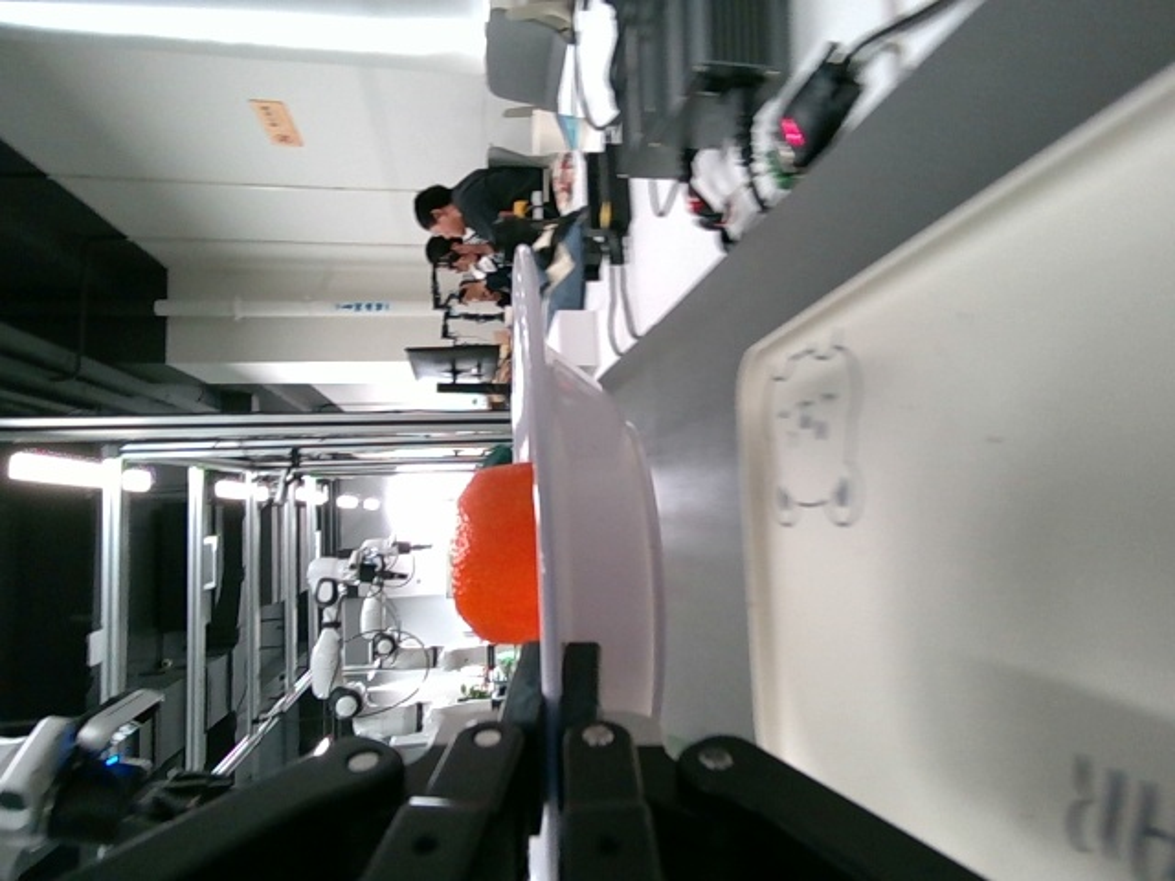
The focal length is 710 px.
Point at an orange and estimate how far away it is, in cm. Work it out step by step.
Position in the image: (496, 558)
Edges: (494, 467), (494, 641)
Apparent size = 641 - 467 = 174 px
Physical size ~ 5.9 cm
Distance = focal length * physical size / apparent size = 710 * 5.9 / 174 = 24.1 cm
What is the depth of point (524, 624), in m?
0.234
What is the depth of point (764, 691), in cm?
43.4
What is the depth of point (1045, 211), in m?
0.227
